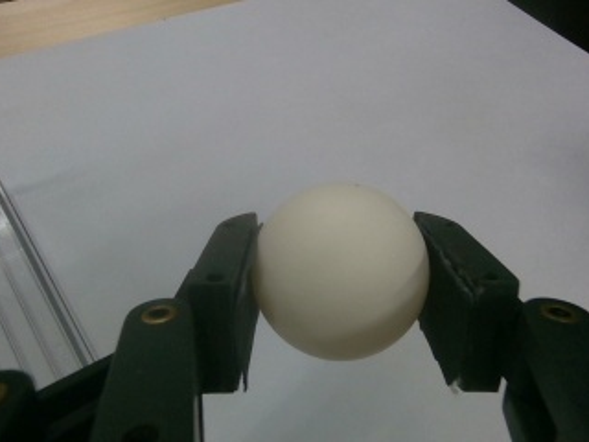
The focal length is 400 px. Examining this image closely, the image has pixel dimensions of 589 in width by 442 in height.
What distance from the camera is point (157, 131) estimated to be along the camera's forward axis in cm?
27.6

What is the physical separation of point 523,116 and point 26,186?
0.399 metres

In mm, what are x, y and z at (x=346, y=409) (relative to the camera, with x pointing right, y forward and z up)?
(27, 201, -95)

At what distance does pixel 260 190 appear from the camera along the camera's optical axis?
0.265 meters

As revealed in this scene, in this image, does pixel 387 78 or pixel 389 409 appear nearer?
pixel 389 409

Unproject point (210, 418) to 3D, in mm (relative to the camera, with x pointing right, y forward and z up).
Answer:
(-39, 187, -93)

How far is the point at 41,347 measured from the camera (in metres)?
0.190

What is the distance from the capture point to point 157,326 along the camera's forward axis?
6.6 centimetres

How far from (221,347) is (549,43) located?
0.532 m

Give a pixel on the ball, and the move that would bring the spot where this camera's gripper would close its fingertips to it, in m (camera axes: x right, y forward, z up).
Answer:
(341,269), offset (-0.003, -0.048, 0.000)

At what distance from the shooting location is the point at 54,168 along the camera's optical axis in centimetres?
24.5

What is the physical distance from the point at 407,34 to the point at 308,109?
171mm

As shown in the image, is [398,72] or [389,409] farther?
[398,72]

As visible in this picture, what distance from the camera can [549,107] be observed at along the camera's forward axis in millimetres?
380

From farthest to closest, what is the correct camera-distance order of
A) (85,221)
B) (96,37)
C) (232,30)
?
(232,30)
(96,37)
(85,221)

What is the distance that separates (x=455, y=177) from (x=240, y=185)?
165 millimetres

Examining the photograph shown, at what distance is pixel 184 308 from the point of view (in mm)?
71

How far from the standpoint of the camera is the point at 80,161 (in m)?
0.251
